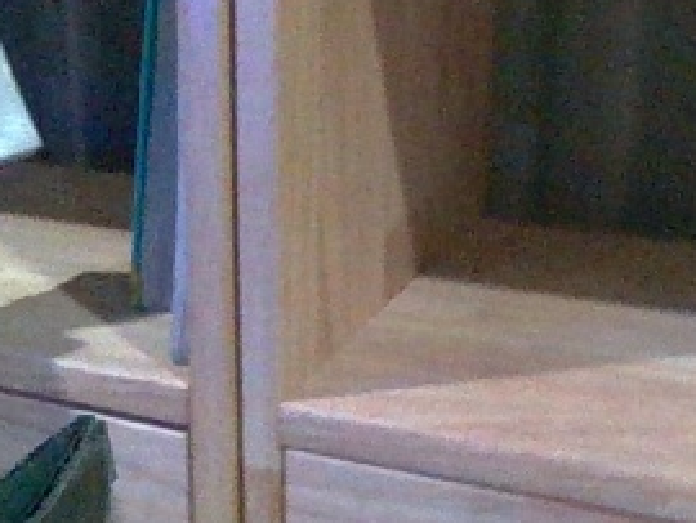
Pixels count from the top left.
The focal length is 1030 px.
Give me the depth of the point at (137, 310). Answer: around 0.495 metres
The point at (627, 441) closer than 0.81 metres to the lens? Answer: yes
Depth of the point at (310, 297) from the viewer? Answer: around 0.420 metres
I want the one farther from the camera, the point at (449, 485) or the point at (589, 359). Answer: the point at (589, 359)
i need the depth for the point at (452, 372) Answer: around 0.435 metres
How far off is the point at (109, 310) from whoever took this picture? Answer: around 0.496 metres
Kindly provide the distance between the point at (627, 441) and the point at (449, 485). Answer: around 0.068 metres
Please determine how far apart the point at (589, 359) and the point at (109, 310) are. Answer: around 0.224 metres
